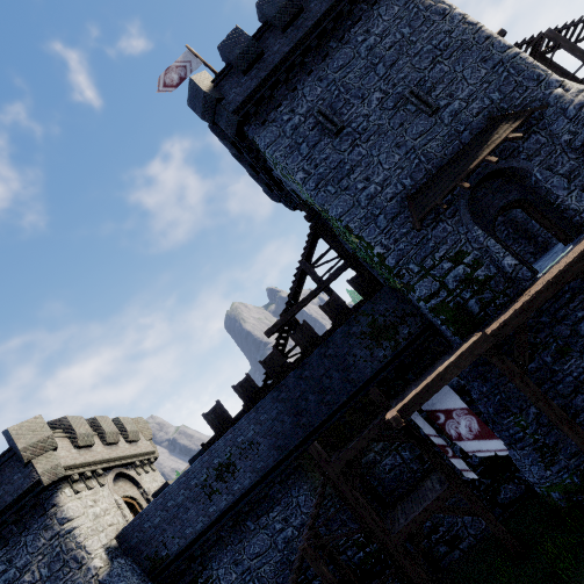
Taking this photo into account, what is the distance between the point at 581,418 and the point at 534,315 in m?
3.66

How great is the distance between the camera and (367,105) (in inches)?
650

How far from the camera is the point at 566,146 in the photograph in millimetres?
13855

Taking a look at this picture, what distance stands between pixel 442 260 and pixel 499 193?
12.6ft

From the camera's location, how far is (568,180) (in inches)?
537

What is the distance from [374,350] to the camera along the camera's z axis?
54.3 feet

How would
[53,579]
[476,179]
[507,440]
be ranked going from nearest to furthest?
[507,440] → [476,179] → [53,579]

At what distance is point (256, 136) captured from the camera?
17975mm

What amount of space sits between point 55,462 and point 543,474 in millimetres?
20011

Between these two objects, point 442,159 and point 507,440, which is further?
point 442,159

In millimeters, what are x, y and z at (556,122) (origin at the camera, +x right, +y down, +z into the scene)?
(10053, -6354, 13972)

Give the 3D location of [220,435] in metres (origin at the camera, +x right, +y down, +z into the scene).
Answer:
(-3.53, 7.23, 18.28)

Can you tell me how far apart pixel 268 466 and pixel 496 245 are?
13.3 meters

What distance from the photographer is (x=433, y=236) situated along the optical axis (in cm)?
1477

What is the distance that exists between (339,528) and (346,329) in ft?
28.9

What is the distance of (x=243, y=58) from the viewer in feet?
58.0

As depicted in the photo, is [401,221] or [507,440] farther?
[401,221]

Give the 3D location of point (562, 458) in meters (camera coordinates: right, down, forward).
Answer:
(8.55, 5.26, 11.03)

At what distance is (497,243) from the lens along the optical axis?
14697 mm

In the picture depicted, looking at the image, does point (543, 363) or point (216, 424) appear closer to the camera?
point (543, 363)

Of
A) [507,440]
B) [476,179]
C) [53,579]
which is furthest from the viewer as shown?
[53,579]

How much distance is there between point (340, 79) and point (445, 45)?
447 centimetres

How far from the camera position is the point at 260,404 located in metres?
17.2
